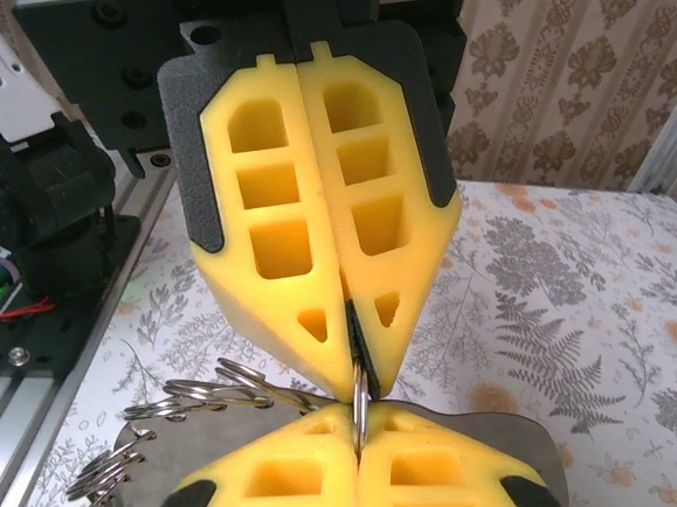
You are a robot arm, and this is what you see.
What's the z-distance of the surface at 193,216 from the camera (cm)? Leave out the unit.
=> 8.3
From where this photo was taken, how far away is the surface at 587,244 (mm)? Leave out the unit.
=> 548
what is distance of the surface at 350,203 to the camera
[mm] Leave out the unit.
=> 85
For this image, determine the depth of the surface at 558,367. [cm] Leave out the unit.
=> 39.8
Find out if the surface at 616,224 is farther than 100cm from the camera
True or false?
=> false
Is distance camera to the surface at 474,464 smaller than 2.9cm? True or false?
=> false
